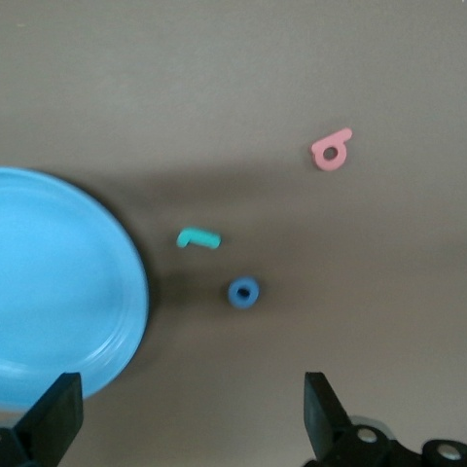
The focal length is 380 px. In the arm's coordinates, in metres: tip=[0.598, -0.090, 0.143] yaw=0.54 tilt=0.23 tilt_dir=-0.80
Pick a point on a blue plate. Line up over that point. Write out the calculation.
Blue plate: at (25, 286)
Where the gripper would land: (195, 258)
Gap right in the image ~ -0.136 m
Gap up in the image ~ -0.017 m
Image right, in the arm's axes = (cos(yaw), sin(yaw)) = (cos(0.54), sin(0.54)) = (0.858, 0.514)
Image up, in the arm's axes = (-sin(yaw), cos(yaw)) = (-0.514, 0.858)
Move = gap right * image right + gap up * image up = -0.136 * (0.858, 0.514) + (-0.017) * (-0.514, 0.858) = (-0.108, -0.084) m
Goal = tip + move = (0.598, -0.090) + (-0.108, -0.084) = (0.490, -0.174) m
Distance to move = sqrt((-0.108)**2 + (-0.084)**2) = 0.137 m
Lined up before the move (within 0.02 m)? 0.137 >= 0.02, so no
